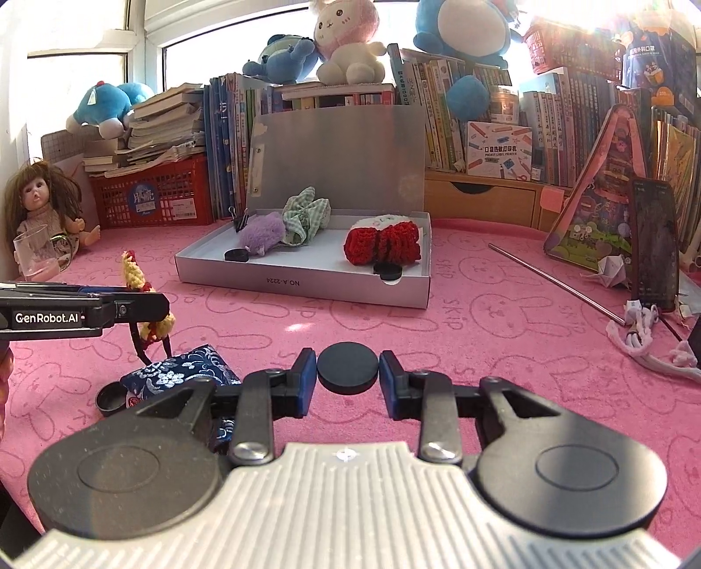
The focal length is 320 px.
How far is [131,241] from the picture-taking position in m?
0.55

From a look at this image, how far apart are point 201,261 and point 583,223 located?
50.4cm

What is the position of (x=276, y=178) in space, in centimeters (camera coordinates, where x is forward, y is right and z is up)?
(55.1, -12.4, 17.6)

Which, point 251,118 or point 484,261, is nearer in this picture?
point 484,261

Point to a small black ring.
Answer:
(110, 398)

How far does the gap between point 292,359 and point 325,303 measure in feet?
0.28

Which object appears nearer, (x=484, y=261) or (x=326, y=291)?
(x=326, y=291)

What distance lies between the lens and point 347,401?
210mm

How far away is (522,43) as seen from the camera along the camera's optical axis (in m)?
0.49

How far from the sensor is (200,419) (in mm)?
68

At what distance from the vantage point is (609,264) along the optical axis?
1.033 feet

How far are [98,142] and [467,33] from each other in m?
0.83

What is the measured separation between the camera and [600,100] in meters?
0.40

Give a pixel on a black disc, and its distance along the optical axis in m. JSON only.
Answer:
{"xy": [348, 369], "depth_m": 0.125}

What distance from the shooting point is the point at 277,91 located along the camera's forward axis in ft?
1.73

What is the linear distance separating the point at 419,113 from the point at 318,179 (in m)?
0.20

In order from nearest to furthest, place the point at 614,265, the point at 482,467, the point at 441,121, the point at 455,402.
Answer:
1. the point at 482,467
2. the point at 455,402
3. the point at 614,265
4. the point at 441,121

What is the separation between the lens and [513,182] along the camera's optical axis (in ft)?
1.60

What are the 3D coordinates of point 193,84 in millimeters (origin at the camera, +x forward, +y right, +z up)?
(488, -289, 366)

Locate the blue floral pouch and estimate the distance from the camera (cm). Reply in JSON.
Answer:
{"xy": [175, 372], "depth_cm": 17.2}
